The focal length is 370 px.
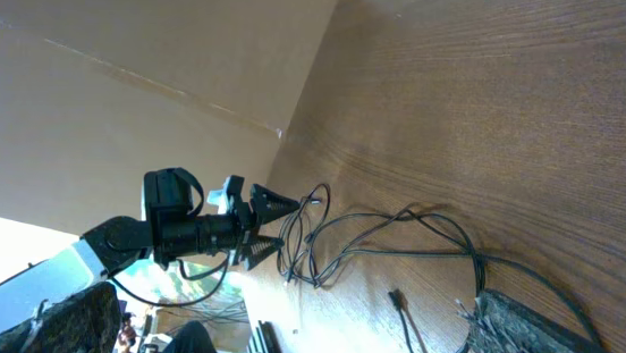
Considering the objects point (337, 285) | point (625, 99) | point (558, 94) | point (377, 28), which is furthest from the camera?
point (377, 28)

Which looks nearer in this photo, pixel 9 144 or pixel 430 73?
pixel 430 73

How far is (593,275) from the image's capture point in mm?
237

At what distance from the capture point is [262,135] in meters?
0.934

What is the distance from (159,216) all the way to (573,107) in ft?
1.558

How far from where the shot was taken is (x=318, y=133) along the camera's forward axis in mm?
751

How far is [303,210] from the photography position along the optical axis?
699mm

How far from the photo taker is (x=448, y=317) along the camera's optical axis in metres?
0.326

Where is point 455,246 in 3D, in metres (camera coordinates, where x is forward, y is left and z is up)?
(0.344, -0.131, -0.065)

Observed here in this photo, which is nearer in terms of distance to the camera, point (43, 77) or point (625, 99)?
point (625, 99)

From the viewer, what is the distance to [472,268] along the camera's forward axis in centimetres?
32.0

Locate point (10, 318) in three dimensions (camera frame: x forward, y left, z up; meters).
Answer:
(0.378, 0.321, -0.150)

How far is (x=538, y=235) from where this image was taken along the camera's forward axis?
0.277 metres

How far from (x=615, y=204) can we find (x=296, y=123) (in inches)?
28.68

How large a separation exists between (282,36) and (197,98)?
0.836ft

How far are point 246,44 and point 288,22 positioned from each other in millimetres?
118

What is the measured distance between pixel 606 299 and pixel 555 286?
0.099 feet

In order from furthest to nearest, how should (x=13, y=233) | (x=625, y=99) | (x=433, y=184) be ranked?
(x=13, y=233) → (x=433, y=184) → (x=625, y=99)

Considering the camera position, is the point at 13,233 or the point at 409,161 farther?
the point at 13,233

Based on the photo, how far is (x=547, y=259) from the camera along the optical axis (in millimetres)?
266

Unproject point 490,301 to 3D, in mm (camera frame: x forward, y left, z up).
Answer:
(89, -42, -30)

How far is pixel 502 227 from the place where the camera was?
305 mm

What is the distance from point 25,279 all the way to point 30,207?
514 mm
